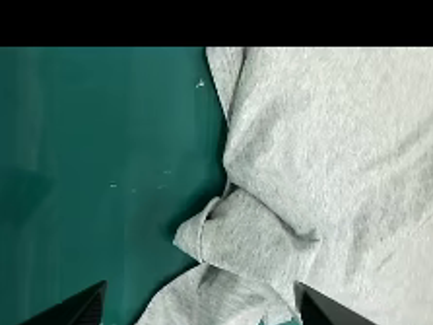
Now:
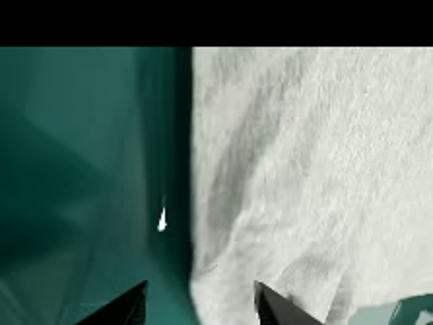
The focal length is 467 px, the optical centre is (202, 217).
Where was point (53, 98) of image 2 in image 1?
[93, 273]
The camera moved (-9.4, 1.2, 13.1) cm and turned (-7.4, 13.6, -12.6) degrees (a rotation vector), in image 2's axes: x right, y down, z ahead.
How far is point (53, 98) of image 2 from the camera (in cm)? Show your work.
In image 1: (93, 273)
Lens distortion: small
With the camera's turn undone = (93, 273) rotated by (7.4, -13.6, 12.6) degrees = (-36, 175)
Parallax in x = -36 - 53 = -89 px
Pixels from centre = -36 - 202 = -238 px
Depth = (focal length × move right - pixels from centre × move ahead) / parallax = (467 × (-9.4) - (-238) × 13.1) / (-89) = (-4389.8 - (-3117.8)) / (-89) = -1272 / (-89) = 14.3 cm
